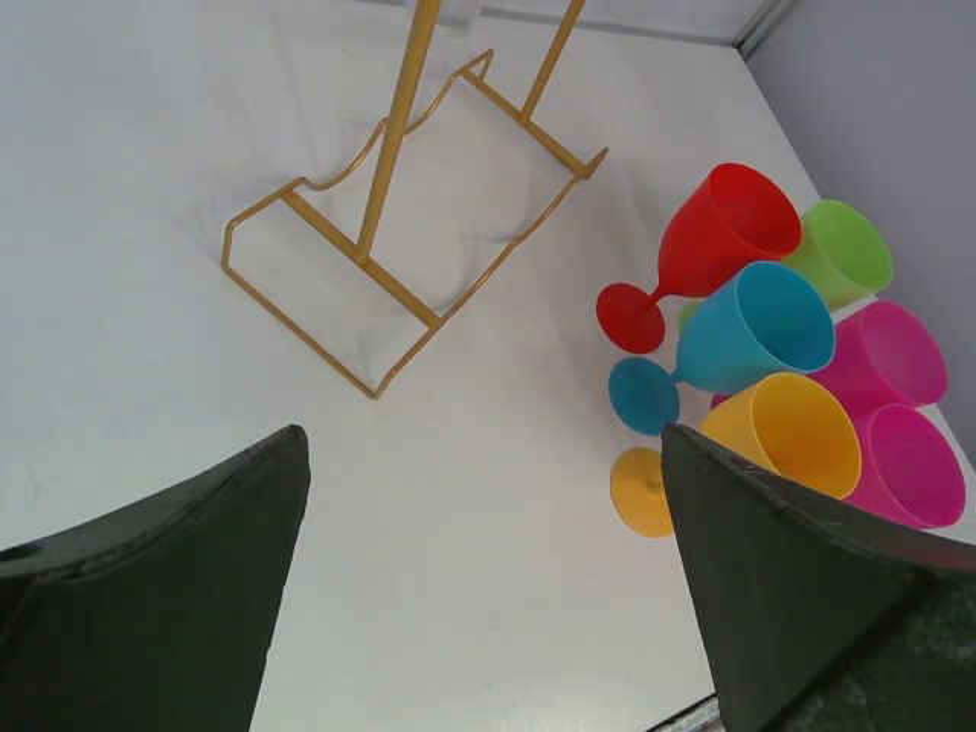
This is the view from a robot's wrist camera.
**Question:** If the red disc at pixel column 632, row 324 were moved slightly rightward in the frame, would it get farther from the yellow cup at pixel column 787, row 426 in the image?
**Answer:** no

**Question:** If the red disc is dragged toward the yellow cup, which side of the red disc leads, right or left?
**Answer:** right

